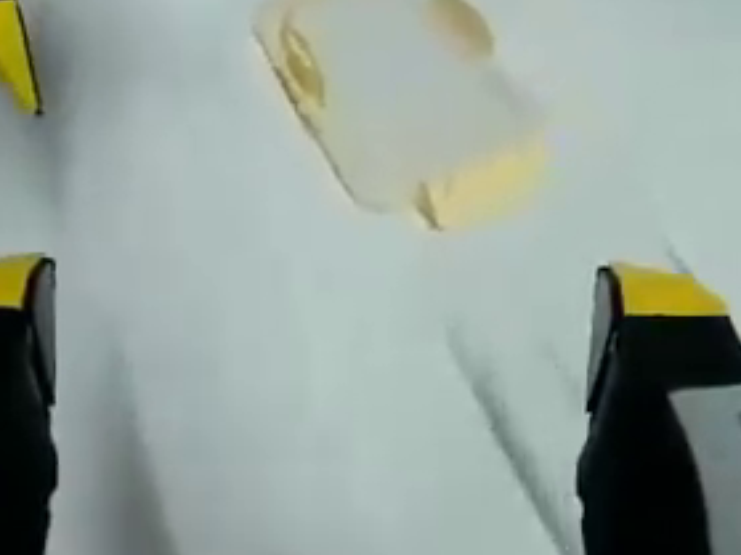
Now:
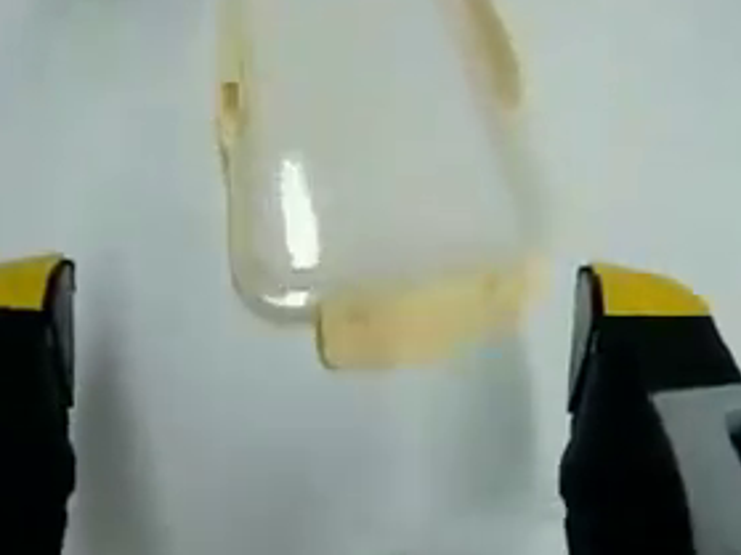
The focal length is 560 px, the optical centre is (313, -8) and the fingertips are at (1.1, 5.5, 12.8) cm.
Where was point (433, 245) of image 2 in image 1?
[471, 146]
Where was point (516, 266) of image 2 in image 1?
[526, 152]
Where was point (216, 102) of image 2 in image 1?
[292, 93]
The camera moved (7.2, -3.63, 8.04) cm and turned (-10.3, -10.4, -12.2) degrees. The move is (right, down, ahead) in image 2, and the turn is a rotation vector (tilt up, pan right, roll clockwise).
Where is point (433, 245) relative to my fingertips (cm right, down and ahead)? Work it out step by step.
In image 1: (471, 146)
Lens distortion: large, but it has little effect on this depth
Corrected for the turn = (471, 146) rotated by (10.3, 10.4, 12.2) degrees = (551, 90)
Parallax in y = 90 - 245 = -155 px
Pixels from centre = 90 - (-8) = 98 px
Depth = (focal length * move down - pixels from centre * move ahead) / parallax = (560 * (-3.63) - 98 * 8.04) / (-155) = (-2032.8 - 787.92) / (-155) = -2820.72 / (-155) = 18.2 cm
Right of the camera ≈ 4.3 cm
Down from the camera ≈ 9.0 cm
From the fingertips = (right, down, depth) - fingertips = (4.3, 9.0, 18.2) - (1.1, 5.5, 12.8) = (3.2, 3.5, 5.4) cm
Would closing now pinch that exact spot? no
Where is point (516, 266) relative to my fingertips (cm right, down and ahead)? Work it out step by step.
In image 1: (526, 152)
Lens distortion: too large to triangulate
Estimated depth ≈ 16.7 cm
Right of the camera ≈ 7.0 cm
Down from the camera ≈ 9.4 cm
From the fingertips = (right, down, depth) - fingertips = (7.0, 9.4, 16.7) - (1.1, 5.5, 12.8) = (5.9, 3.9, 3.9) cm
Would closing now pinch that exact spot? no
